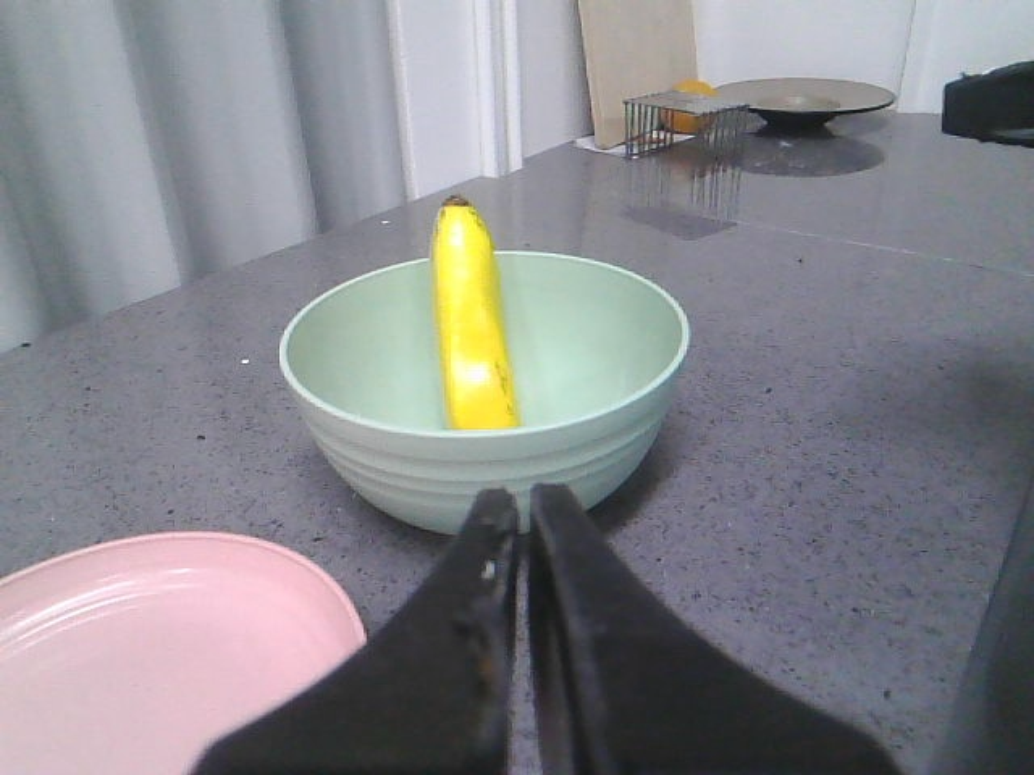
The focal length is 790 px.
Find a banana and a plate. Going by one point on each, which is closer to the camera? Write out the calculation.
Banana: at (469, 323), depth ≈ 43.1 cm
Plate: at (152, 653), depth ≈ 32.4 cm
Depths: 32.4 < 43.1
Closer to the camera: plate
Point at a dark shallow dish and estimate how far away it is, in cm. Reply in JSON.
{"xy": [805, 100], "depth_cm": 111.3}
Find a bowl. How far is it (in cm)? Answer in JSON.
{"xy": [590, 364], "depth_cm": 45.9}
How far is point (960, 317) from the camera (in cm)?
59.3
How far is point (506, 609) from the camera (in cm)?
8.0
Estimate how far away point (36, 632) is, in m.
0.33
